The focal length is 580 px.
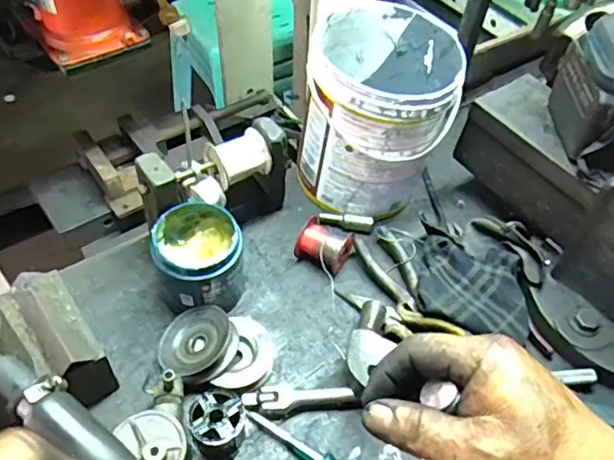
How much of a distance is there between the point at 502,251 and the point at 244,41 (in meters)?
0.697

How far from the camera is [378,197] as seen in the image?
2.378 ft

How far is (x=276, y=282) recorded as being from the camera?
2.253 feet

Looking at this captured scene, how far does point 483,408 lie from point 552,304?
40.8 cm

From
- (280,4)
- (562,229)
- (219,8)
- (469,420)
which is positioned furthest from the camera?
(280,4)

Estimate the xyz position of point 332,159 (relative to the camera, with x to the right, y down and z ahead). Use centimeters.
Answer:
(3.0, -8.3, 69.0)

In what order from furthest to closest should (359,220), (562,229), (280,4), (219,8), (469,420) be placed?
(280,4) → (219,8) → (359,220) → (562,229) → (469,420)

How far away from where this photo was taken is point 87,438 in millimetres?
330

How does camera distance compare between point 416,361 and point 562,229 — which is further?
point 562,229

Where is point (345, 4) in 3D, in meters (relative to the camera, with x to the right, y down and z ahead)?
(0.053, -0.308, 0.799)

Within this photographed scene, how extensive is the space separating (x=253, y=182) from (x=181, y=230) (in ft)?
0.390

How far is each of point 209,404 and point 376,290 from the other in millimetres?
235

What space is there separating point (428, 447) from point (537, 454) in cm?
5.0

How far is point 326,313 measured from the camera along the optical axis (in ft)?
2.157

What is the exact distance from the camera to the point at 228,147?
2.202 ft

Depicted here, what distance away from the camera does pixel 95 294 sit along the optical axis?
2.163 feet

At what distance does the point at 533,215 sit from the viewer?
0.685 meters

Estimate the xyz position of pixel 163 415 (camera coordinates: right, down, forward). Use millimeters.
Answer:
(-130, 168, 527)

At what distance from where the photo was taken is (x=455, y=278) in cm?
64.6

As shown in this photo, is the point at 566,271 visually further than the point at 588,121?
Yes

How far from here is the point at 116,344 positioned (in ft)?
2.056

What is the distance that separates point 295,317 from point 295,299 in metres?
0.022
